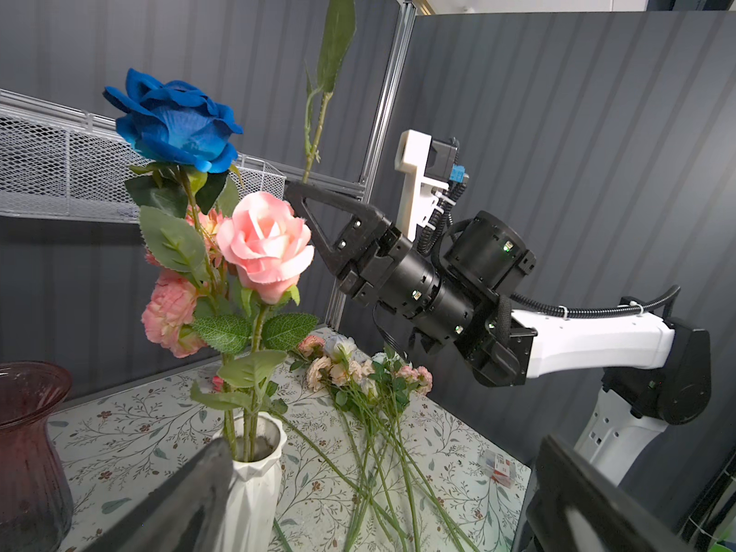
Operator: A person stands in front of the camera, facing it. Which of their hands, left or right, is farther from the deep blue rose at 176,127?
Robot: left
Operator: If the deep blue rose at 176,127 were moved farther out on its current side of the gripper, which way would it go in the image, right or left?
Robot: left
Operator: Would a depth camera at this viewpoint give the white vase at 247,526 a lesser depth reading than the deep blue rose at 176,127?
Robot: no
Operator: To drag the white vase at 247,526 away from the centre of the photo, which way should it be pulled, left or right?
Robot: left
